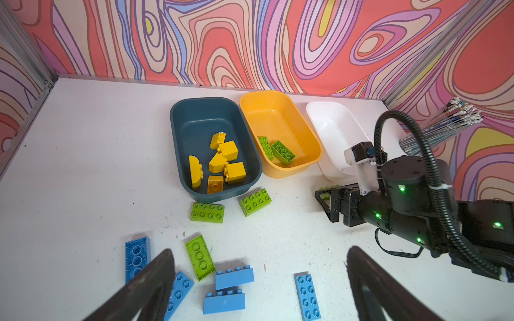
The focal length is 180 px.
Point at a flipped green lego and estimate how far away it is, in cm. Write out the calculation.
Location: (199, 257)
Endpoints: (191, 261), (209, 254)
Size in pixels = sqrt((209 - 191)**2 + (261 - 254)**2) = 19 px
True size ~ 3.3 cm
Depth = focal length * true size / size in pixels = 180 * 3.3 / 19 = 31.3 cm
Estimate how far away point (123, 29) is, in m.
0.45
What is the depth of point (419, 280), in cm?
40.0
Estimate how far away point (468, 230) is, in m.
0.23
